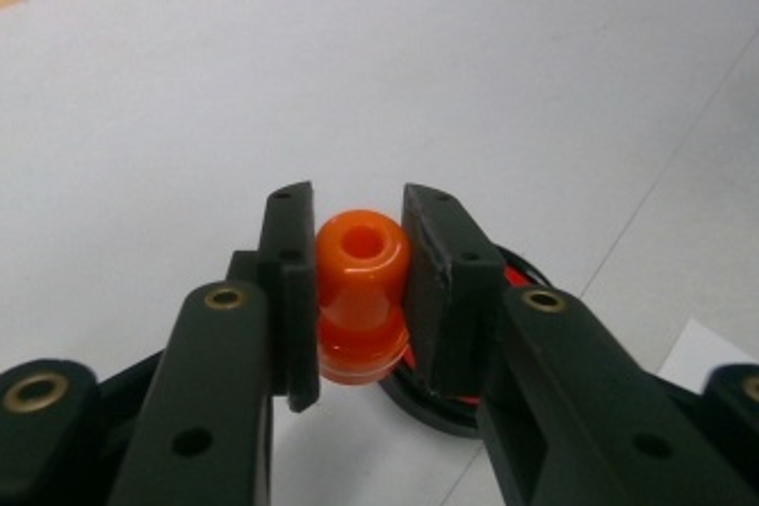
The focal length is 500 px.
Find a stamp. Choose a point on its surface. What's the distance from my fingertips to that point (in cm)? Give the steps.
Where the fingertips would meet: at (345, 252), depth ≈ 10.8 cm
Stamp: at (361, 297), depth ≈ 10.0 cm
Ahead = object depth - fingertip depth = 10.0 - 10.8 = -0.8 cm
Right of the fingertips ≈ 0.3 cm
Down from the fingertips ≈ 0.9 cm
Total distance = √(ahead² + right² + down²) = √((-0.8)² + 0.3² + 0.9²) = 1.2 cm
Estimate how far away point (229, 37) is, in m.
0.25
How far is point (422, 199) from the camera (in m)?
0.10
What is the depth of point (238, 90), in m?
0.23
